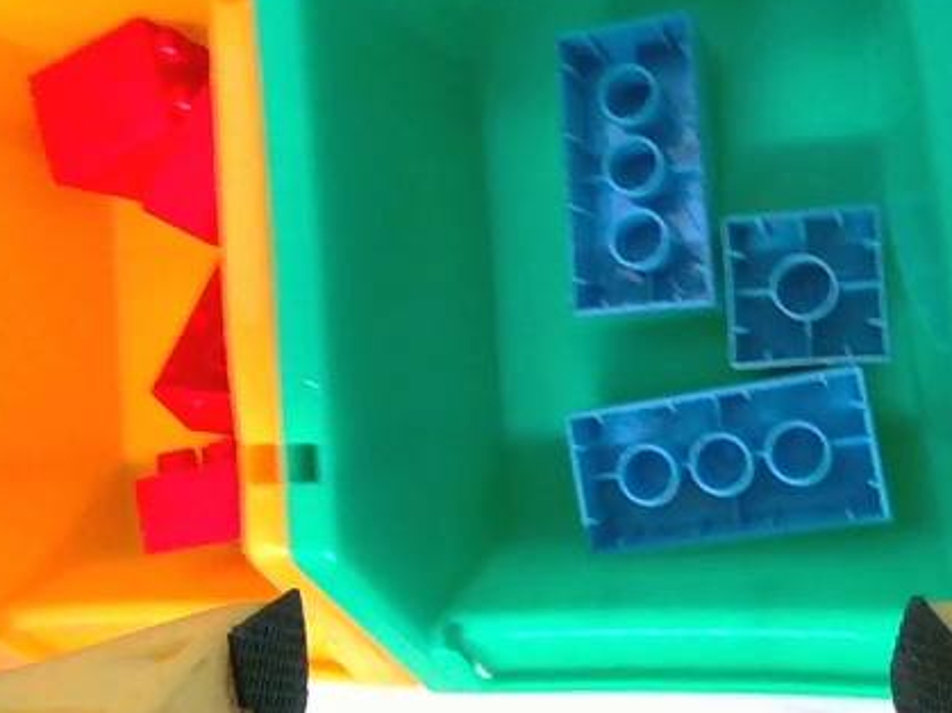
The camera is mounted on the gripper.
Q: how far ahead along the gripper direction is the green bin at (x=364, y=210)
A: about 3.8in
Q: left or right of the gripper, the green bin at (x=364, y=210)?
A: left
